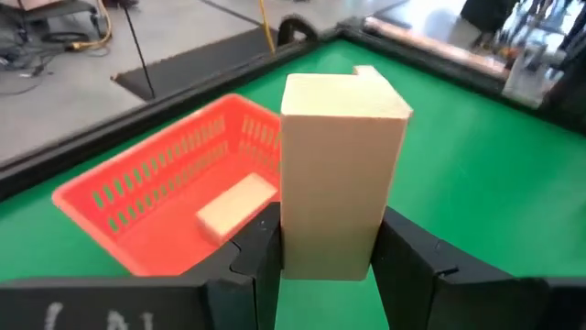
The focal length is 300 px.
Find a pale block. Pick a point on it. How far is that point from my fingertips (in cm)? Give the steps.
Where the fingertips would meet: pixel (323, 219), depth ≈ 11.0 cm
Pale block: pixel (344, 110), depth ≈ 7.1 cm
Ahead = object depth - fingertip depth = 7.1 - 11.0 = -3.9 cm
Right of the fingertips ≈ 0.2 cm
Down from the fingertips ≈ -3.3 cm
Straight-line distance = √(ahead² + right² + down²) = √((-3.9)² + 0.2² + (-3.3)²) = 5.1 cm
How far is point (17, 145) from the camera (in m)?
1.411
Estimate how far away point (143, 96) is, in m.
1.805
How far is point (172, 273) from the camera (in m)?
0.196
